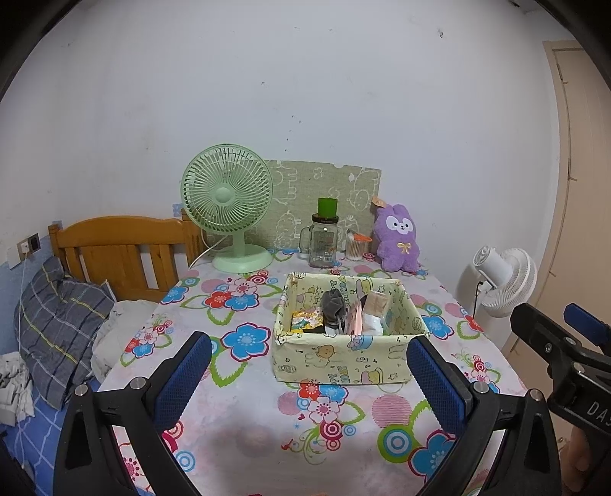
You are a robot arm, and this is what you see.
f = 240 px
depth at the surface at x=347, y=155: 656 millimeters
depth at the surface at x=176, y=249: 742 millimeters
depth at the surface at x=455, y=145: 631 millimeters
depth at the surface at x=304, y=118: 602 millimeters
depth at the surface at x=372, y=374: 283 millimeters
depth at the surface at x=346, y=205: 725 millimeters
